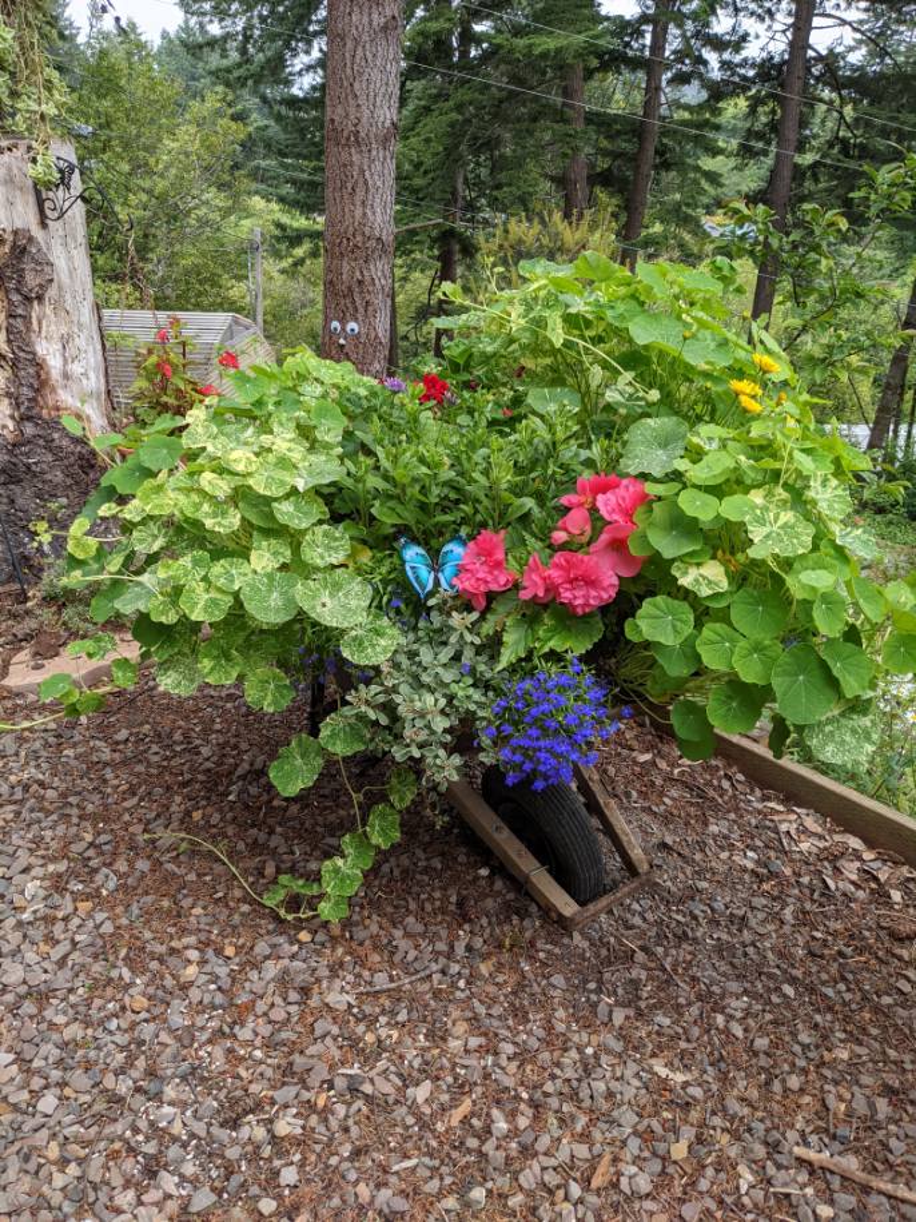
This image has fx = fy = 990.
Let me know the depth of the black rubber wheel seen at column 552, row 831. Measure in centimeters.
165.0 cm
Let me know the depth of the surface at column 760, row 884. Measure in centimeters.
185.6 cm
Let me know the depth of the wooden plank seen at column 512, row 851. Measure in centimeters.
163.9 cm
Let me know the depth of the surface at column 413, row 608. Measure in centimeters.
153.9 cm
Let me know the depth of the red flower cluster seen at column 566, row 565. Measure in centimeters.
134.9 cm
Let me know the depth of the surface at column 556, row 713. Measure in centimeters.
138.9 cm
